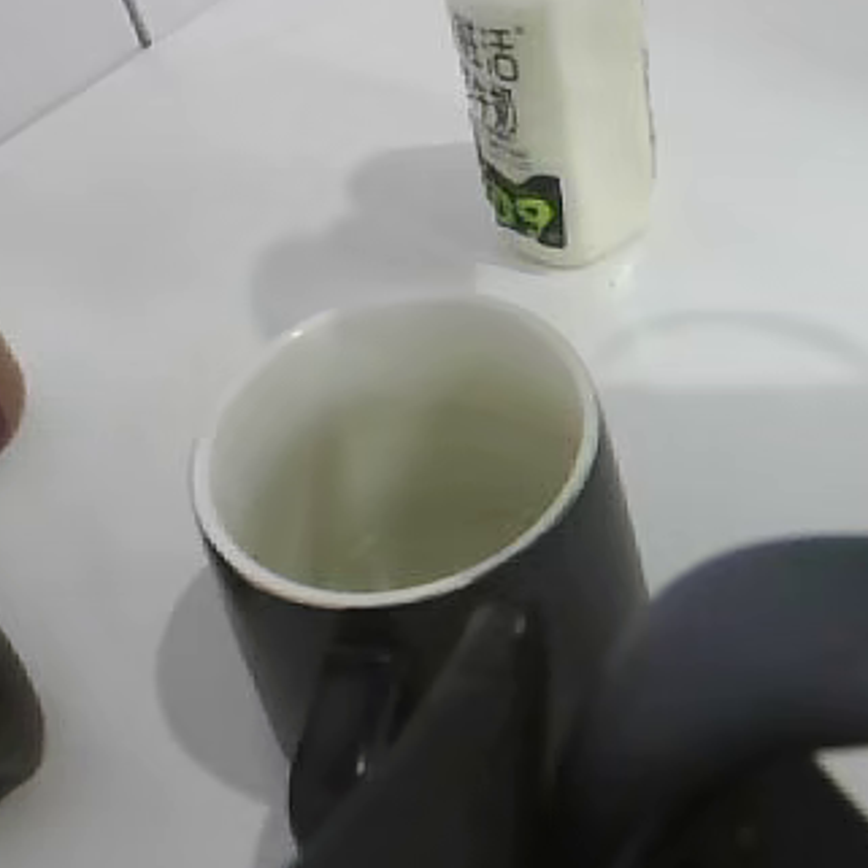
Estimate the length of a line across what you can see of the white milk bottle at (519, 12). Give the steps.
Real size ≈ 5.2 cm
Edge pixels: (450, 19), (644, 2)
Apparent size = √((644 - 450)² + (19 - 2)²) = 195 px
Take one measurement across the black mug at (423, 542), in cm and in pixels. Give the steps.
Real size ≈ 7.6 cm
Edge pixels: (224, 605), (617, 481)
Apparent size = √((617 - 224)² + (605 - 481)²) = 412 px
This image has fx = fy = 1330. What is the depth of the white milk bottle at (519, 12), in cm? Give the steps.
Depth = focal length · real size / apparent size = 1330 · 5.2 / 195 = 35.5 cm
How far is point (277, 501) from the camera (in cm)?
27.8
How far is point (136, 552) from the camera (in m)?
0.349
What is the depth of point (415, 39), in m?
0.502
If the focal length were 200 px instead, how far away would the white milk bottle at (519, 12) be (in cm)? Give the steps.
Depth = focal length · real size / apparent size = 200 · 5.2 / 195 = 5.3 cm
